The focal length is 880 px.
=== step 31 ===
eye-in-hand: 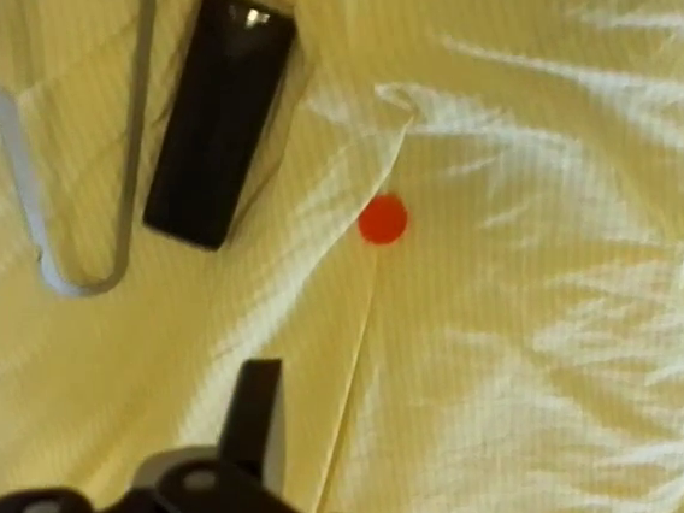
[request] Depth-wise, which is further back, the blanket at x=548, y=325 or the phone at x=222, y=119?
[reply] The blanket.
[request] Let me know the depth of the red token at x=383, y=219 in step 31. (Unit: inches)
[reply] 22.5 inches.
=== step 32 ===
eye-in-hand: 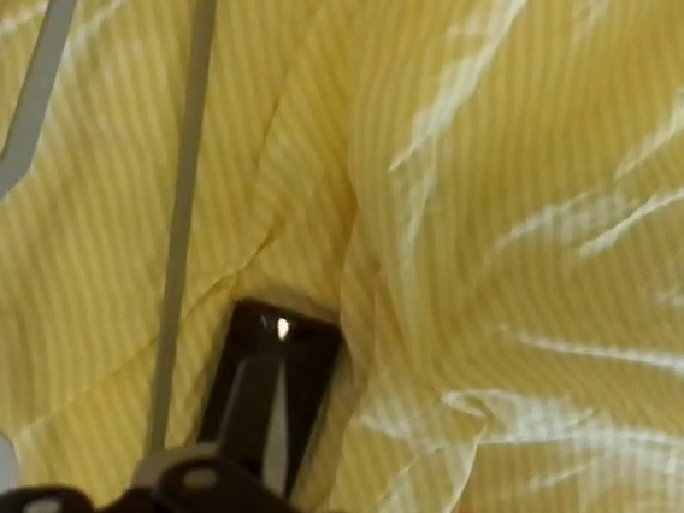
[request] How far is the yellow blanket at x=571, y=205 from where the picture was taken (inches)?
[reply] 15.2 inches.
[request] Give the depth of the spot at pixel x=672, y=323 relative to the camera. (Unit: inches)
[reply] 16.1 inches.
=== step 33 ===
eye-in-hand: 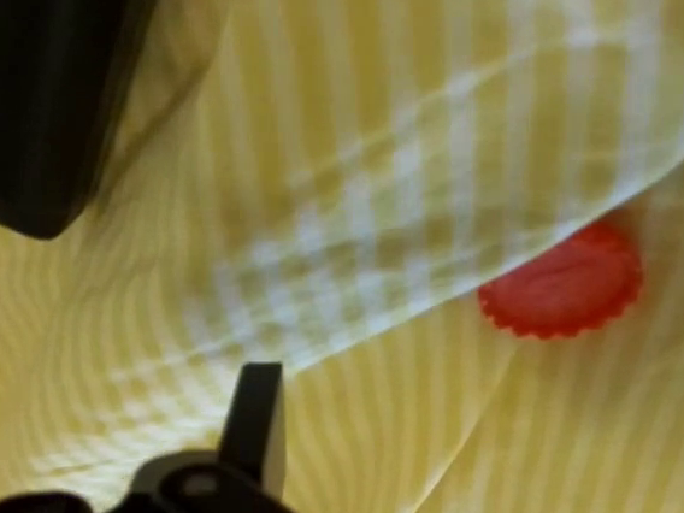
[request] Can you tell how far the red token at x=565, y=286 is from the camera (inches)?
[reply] 6.8 inches.
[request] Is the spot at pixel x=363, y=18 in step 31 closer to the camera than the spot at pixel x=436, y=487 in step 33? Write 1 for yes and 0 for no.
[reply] 0
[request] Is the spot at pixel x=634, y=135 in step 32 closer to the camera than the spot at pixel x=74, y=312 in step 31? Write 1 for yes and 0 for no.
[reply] 1
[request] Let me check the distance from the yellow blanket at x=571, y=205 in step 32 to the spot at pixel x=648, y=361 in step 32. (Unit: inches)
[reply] 3.4 inches.
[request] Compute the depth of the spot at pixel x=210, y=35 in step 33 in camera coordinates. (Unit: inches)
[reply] 6.1 inches.
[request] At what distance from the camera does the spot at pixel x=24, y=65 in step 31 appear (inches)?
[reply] 20.4 inches.
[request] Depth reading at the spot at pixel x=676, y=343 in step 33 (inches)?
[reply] 7.0 inches.
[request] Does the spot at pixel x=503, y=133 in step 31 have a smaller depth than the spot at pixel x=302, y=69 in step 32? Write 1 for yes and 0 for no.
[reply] 0
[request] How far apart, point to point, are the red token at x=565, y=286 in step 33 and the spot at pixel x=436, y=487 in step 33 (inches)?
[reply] 3.4 inches.
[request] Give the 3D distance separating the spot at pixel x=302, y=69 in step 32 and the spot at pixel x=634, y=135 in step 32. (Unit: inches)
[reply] 5.8 inches.
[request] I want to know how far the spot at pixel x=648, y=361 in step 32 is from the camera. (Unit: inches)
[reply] 16.1 inches.
